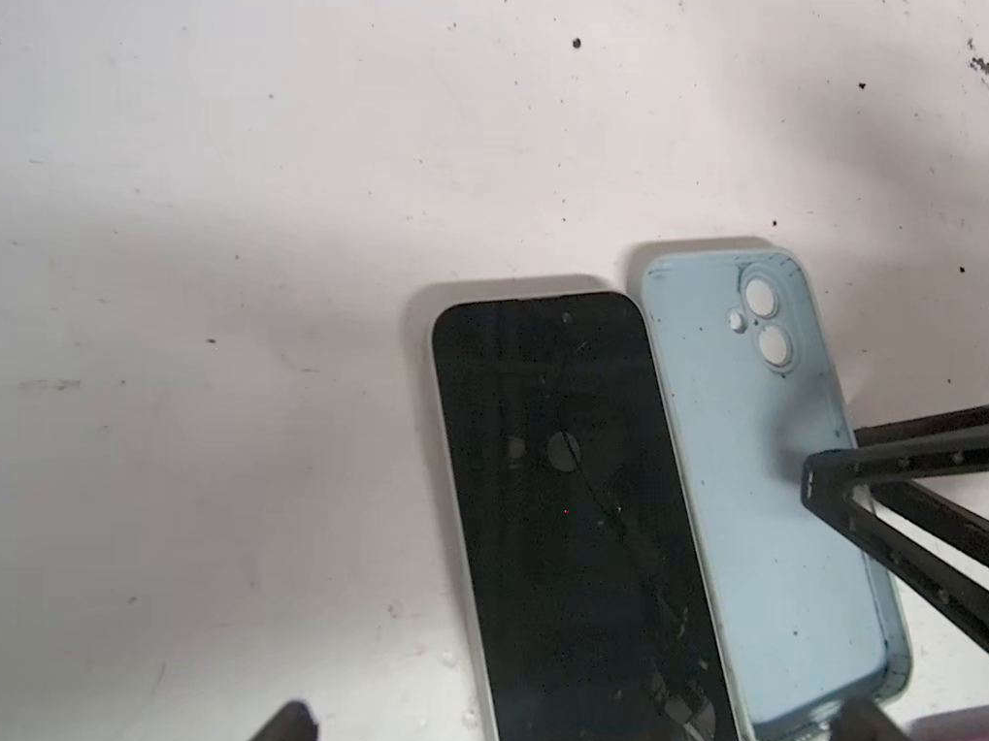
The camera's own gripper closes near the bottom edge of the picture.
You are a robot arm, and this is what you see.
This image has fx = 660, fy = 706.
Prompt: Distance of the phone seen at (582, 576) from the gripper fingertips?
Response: Roughly 3.5 inches.

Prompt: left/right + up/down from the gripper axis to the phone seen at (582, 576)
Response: 0.2 inches right, then 1.8 inches down.

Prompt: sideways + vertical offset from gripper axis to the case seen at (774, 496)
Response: 2.8 inches right, then 2.1 inches down.

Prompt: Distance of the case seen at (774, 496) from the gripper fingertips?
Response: Roughly 5.9 inches.

